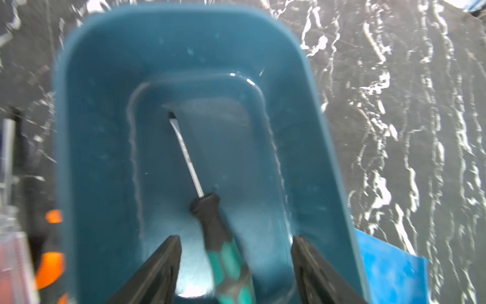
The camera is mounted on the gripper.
The camera sees the screwdriver at [213, 218] at a depth of 14.7 cm.
From the hand's current position, the screwdriver at [213, 218] is to the left.
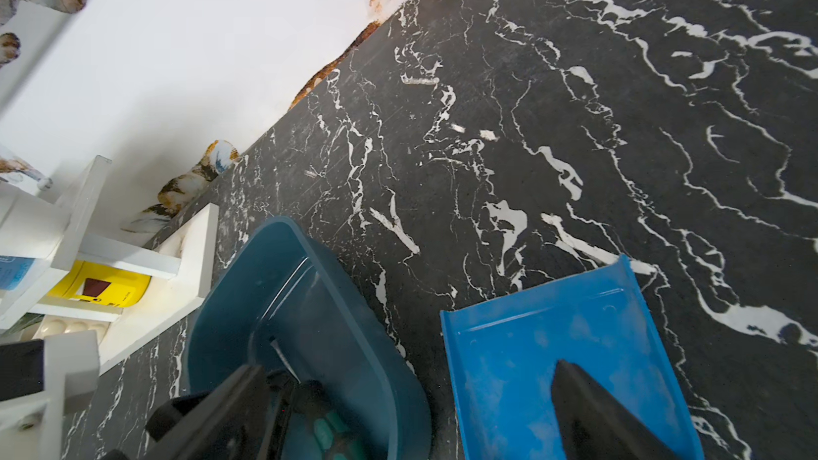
The camera sees the dustpan at [541, 332] at a depth of 21.8 cm.
From the hand's current position, the dustpan at [541, 332] is to the right.
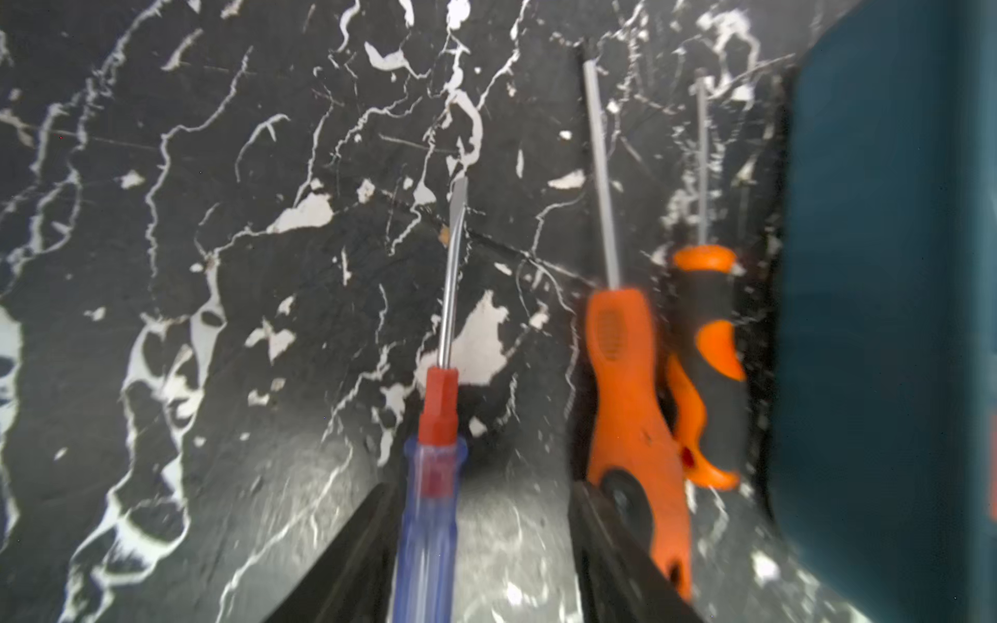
The camera sees the translucent blue-handled screwdriver at [438, 410] at a depth of 11.5 cm.
From the hand's current position, the translucent blue-handled screwdriver at [438, 410] is to the left.
